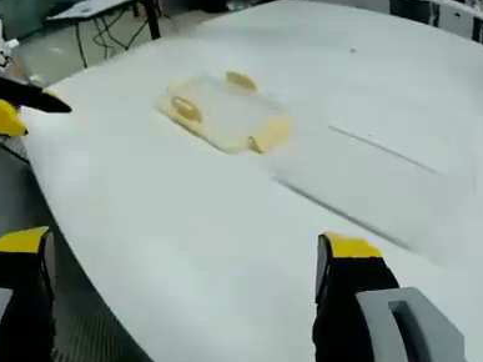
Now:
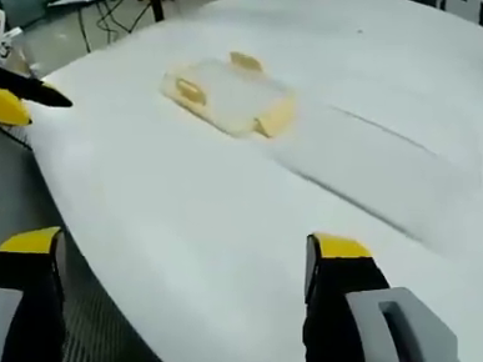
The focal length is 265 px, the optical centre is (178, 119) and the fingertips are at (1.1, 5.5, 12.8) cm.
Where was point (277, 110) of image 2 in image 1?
[271, 127]
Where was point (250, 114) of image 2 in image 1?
[244, 131]
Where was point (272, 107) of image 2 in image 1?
[266, 125]
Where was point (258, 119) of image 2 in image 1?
[252, 136]
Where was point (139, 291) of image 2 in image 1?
[138, 303]
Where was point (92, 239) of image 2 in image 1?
[91, 251]
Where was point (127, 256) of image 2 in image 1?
[126, 269]
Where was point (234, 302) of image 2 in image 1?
[234, 313]
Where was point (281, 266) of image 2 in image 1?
[279, 277]
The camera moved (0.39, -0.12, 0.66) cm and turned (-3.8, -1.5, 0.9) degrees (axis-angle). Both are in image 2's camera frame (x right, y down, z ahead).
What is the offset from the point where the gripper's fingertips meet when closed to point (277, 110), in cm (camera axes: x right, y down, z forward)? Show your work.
Same point in image 1: (271, 127)
Lens distortion: small
With the camera's turn undone = (271, 127) rotated by (3.8, 1.5, -0.9) degrees = (279, 108)
Parallax in x = 279 − 277 = 2 px, too small to triangulate
Depth by eye ≈ 28.4 cm
Right of the camera ≈ 11.2 cm
Down from the camera ≈ -1.1 cm
From the fingertips = (right, down, depth) − fingertips = (11.2, -1.1, 28.4) − (1.1, 5.5, 12.8) = (10.1, -6.6, 15.6) cm
Is that point where the fingertips would close? no
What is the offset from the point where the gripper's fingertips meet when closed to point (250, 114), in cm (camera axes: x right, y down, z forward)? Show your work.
Same point in image 1: (244, 131)
Lens distortion: small
With the camera's turn undone = (244, 131) rotated by (3.8, 1.5, -0.9) degrees = (251, 112)
Parallax in y = 112 − 114 = -2 px, too small to triangulate
Depth by eye ≈ 29.2 cm
Right of the camera ≈ 8.1 cm
Down from the camera ≈ -0.6 cm
From the fingertips = (right, down, depth) − fingertips = (8.1, -0.6, 29.2) − (1.1, 5.5, 12.8) = (7.0, -6.1, 16.4) cm
Is that point where the fingertips would close? no
